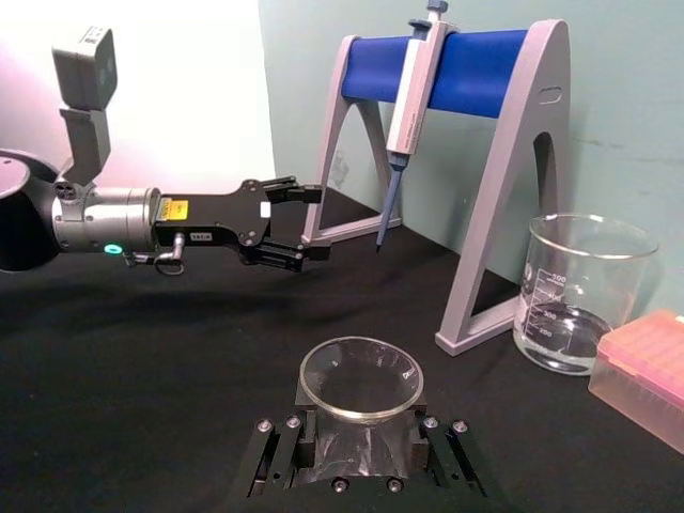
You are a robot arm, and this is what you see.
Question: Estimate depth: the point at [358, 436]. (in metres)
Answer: 0.140 metres

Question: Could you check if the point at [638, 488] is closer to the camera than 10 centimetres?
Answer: no

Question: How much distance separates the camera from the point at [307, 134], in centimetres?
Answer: 89.2 centimetres

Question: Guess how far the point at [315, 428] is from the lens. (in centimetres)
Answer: 14.1 centimetres

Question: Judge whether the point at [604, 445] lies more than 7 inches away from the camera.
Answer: yes

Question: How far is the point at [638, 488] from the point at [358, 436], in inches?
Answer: 9.4 inches

